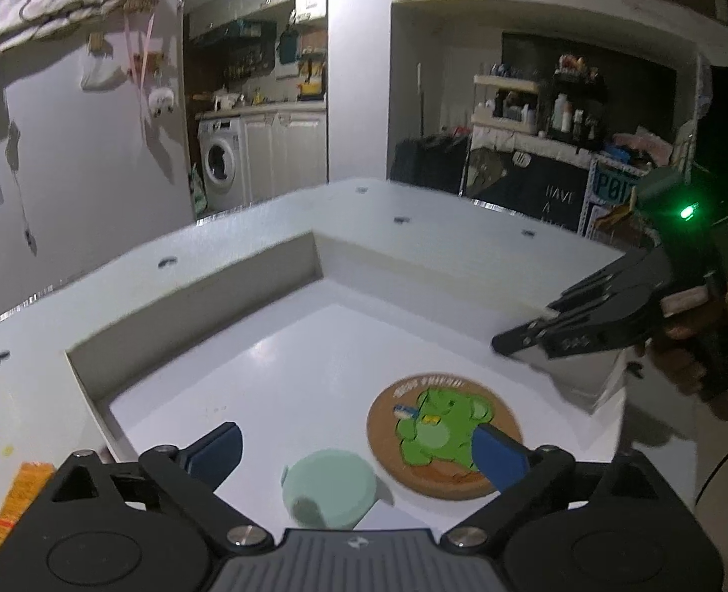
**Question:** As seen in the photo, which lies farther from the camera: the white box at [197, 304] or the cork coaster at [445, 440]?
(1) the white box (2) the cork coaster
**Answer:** 1

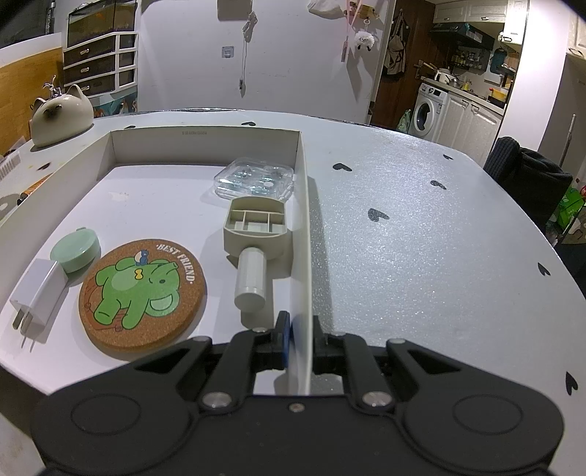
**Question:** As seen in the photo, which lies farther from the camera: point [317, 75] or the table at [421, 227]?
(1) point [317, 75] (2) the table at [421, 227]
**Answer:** 1

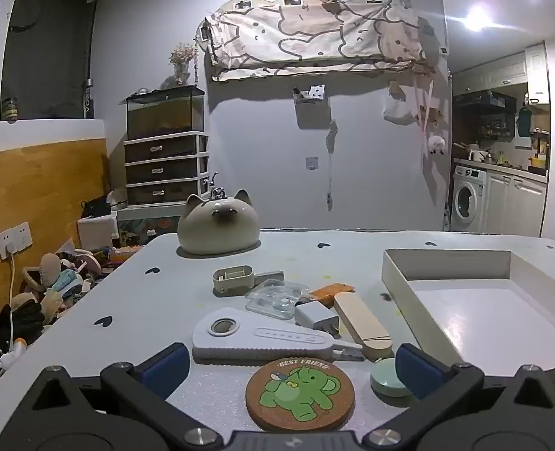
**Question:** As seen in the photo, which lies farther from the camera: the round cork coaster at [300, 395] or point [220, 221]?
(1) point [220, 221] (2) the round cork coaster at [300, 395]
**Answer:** 1

